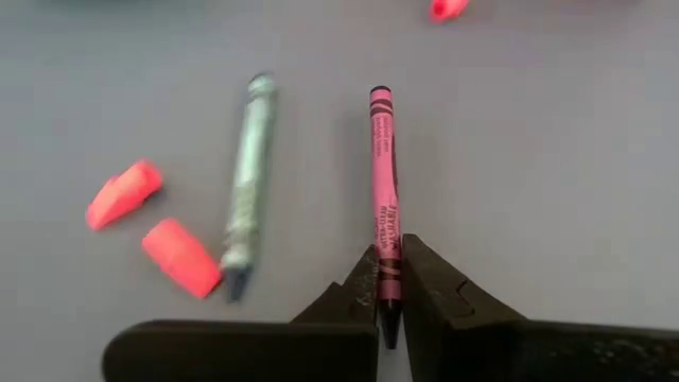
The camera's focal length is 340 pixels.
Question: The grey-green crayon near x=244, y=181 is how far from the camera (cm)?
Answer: about 12.6 cm

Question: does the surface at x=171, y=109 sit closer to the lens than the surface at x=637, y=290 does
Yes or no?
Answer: no

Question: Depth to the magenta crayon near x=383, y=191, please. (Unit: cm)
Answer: about 11.2 cm

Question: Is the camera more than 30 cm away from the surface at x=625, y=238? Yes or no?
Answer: no

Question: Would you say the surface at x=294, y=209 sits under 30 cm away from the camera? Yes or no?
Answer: yes

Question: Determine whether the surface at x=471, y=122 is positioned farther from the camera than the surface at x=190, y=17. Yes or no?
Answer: no

